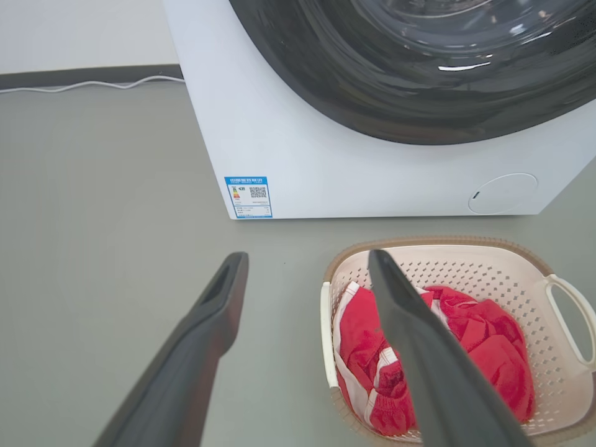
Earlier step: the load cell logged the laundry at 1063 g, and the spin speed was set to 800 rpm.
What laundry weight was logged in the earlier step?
The laundry was logged at 1063 g.
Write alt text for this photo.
A gripper reaches over a grey floor toward a pale basket of red cloth in front of a white front-loading laundry machine.
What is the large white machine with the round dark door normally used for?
Washing or drying clothes
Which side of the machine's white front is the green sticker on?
The sticker is blue and white rather than green, and it is on the left side of the machine's front.
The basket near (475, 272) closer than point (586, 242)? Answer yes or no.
yes
